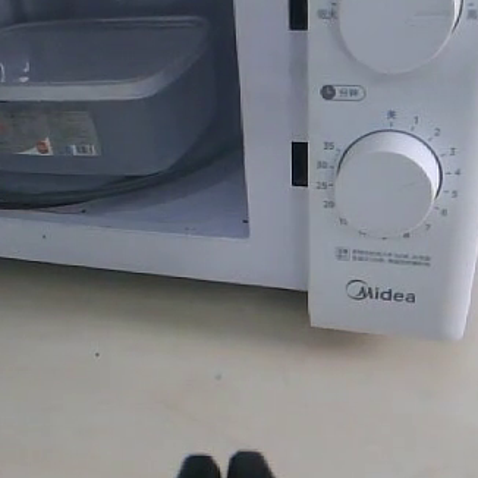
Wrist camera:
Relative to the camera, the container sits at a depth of 0.430 m.
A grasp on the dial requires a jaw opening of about 0.044 m.
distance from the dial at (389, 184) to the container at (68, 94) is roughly 0.215 m
